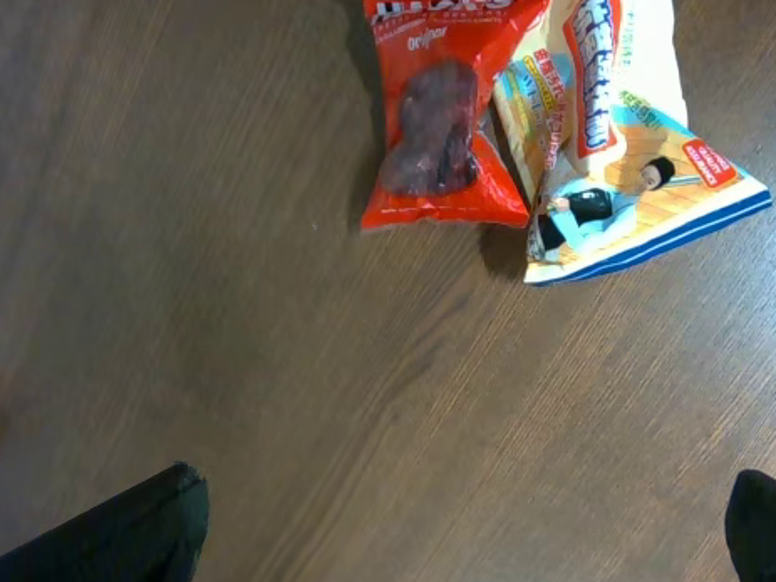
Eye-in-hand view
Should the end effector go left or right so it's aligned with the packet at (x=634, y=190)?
Right.
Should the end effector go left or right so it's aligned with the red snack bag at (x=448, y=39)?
Left.
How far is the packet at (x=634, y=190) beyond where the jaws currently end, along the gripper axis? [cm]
21.6 centimetres.
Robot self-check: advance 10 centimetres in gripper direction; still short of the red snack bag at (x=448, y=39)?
Yes.
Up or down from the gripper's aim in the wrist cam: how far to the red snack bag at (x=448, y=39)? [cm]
Up by 7.6 centimetres.
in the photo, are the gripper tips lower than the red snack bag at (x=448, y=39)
Yes.
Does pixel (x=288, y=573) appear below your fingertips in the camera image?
Yes.
